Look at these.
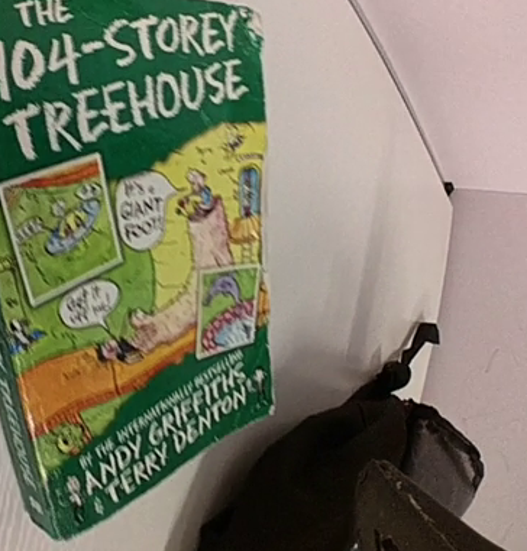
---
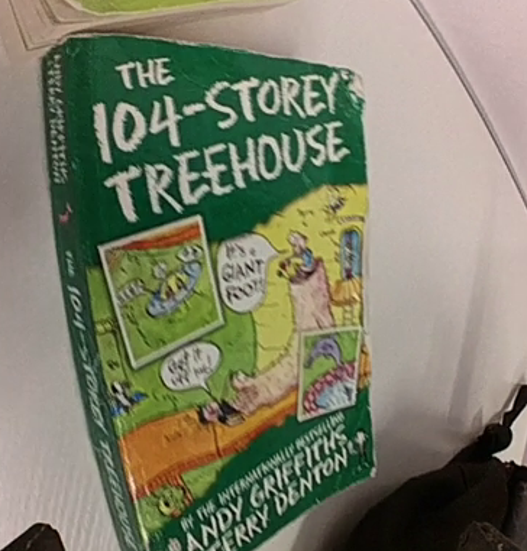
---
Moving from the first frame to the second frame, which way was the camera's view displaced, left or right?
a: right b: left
b

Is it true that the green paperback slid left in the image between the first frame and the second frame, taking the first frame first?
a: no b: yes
a

